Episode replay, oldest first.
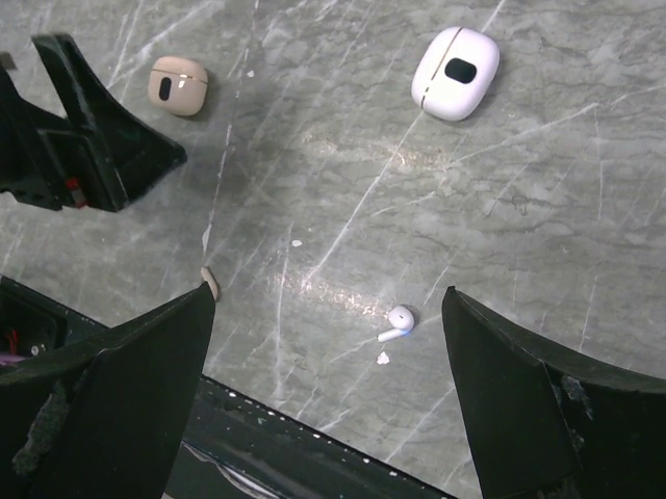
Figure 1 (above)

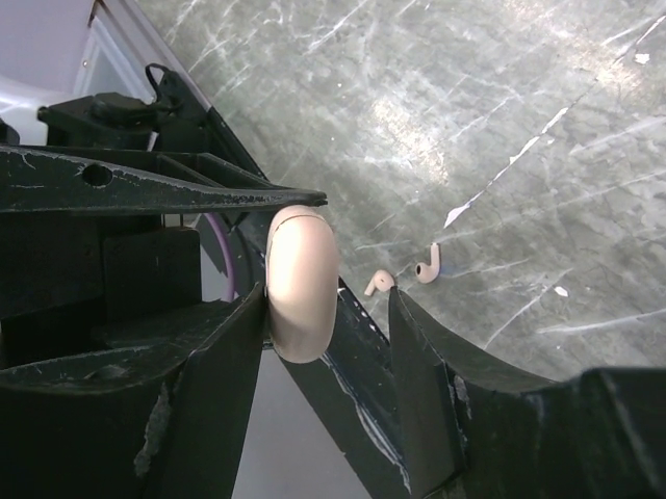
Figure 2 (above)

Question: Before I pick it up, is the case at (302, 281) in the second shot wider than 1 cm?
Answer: yes

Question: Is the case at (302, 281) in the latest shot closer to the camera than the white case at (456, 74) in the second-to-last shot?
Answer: yes

